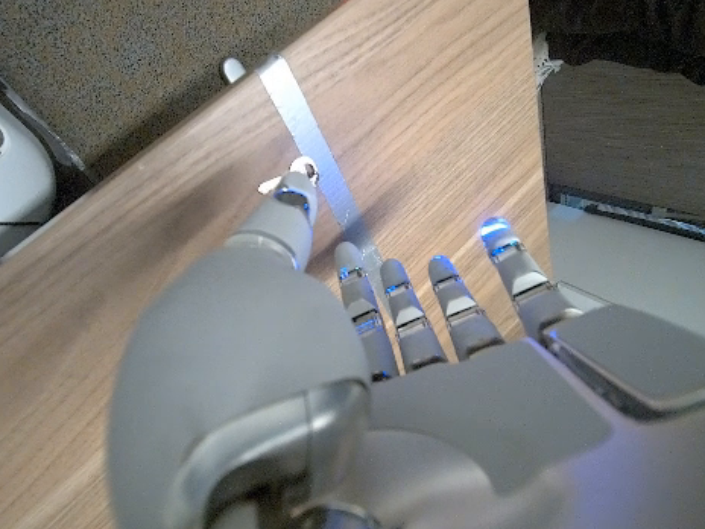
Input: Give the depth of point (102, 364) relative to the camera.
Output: 203 millimetres
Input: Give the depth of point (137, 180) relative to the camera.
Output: 183 millimetres
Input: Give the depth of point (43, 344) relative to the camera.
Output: 185 millimetres
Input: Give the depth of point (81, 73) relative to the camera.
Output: 818 millimetres
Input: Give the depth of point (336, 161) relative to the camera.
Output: 239 millimetres
